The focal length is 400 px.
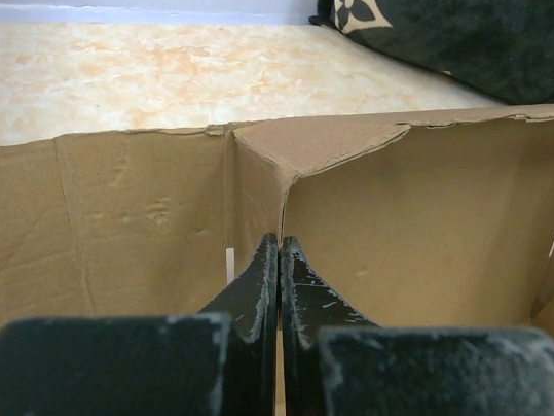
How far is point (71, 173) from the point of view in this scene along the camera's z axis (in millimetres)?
159

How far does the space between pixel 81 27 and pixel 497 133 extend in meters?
0.512

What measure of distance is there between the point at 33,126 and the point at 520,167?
40.9 centimetres

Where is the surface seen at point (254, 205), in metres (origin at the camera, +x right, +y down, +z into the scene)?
(-0.009, -0.001, 0.160)

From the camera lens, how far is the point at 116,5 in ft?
1.817

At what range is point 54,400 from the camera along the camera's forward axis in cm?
3.1

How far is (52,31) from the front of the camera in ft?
1.620

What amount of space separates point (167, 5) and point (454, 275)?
537 millimetres

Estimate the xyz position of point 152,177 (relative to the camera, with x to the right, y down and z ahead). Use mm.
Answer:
(-53, -13, 171)

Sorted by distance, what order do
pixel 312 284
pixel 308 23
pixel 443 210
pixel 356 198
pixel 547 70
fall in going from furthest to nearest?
pixel 308 23, pixel 547 70, pixel 443 210, pixel 356 198, pixel 312 284

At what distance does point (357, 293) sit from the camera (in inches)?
9.64

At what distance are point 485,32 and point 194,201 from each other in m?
0.486

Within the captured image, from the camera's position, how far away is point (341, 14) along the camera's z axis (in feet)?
2.004

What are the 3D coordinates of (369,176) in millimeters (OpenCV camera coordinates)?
(50, -17, 216)

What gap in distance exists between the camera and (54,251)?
16.9cm

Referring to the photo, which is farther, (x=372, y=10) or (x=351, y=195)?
(x=372, y=10)

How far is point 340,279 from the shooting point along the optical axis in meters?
0.235

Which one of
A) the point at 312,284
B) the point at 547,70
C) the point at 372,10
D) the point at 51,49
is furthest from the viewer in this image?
the point at 372,10

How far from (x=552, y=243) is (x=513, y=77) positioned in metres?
0.328

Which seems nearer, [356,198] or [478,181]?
[356,198]

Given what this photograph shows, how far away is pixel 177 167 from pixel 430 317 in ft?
0.683

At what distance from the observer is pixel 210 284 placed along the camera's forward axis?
0.680 feet

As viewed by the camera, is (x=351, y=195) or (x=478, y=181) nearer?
(x=351, y=195)
